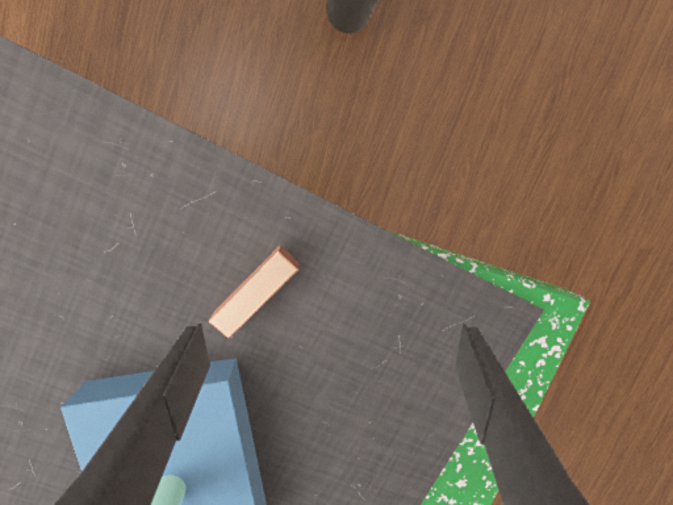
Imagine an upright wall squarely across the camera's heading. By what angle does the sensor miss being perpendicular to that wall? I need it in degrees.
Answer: 14 deg
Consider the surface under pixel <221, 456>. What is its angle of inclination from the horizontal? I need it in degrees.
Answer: 0 deg
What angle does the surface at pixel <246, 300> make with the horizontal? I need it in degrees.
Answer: 0 deg
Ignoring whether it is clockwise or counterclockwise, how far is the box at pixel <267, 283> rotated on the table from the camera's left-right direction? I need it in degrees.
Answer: 45 deg
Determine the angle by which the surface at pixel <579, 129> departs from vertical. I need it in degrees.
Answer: 90 deg
